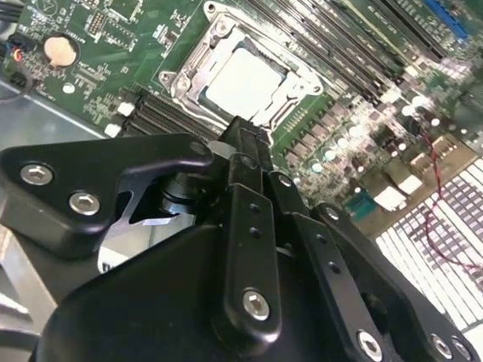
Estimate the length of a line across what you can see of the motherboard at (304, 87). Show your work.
Actual span ≈ 32.0 cm
Edge pixels: (36, 87), (469, 87)
Span in the image = 469 − 36 = 433 px
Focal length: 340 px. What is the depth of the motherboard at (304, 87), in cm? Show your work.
Distance = focal length × actual span ÷ span in the image = 340 × 32.0 ÷ 433 = 25.1 cm
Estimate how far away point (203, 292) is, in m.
0.070
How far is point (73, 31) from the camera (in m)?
0.221
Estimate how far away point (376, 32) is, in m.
0.227
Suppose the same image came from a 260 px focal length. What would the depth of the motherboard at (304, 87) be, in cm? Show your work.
Distance = focal length × actual span ÷ span in the image = 260 × 32.0 ÷ 433 = 19.2 cm
